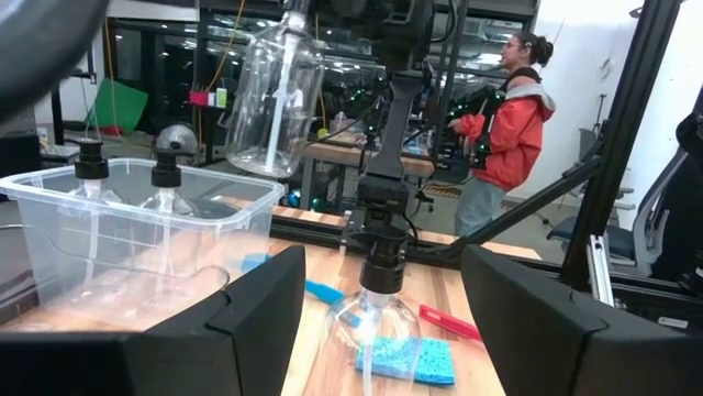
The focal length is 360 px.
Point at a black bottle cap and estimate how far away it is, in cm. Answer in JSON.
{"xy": [91, 164], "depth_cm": 34.9}
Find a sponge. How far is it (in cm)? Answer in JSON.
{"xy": [433, 372], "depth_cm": 36.3}
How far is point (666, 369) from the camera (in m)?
0.045
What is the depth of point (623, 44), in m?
3.554
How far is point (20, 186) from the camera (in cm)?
32.8
